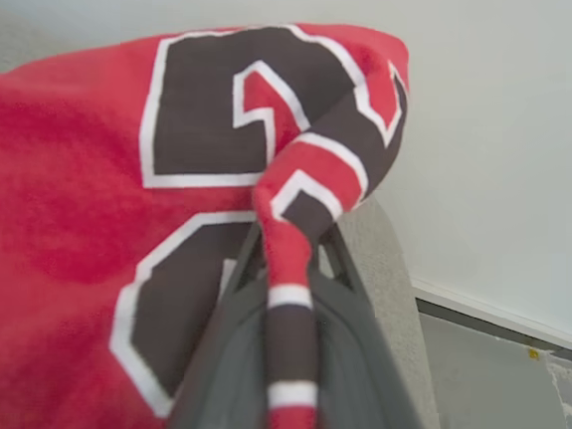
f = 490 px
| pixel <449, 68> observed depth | 0.412 metres |
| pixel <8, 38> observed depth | 0.253 metres |
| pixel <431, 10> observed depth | 0.374 metres |
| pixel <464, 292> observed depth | 0.679 metres |
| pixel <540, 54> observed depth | 0.399 metres |
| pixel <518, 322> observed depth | 0.740 metres |
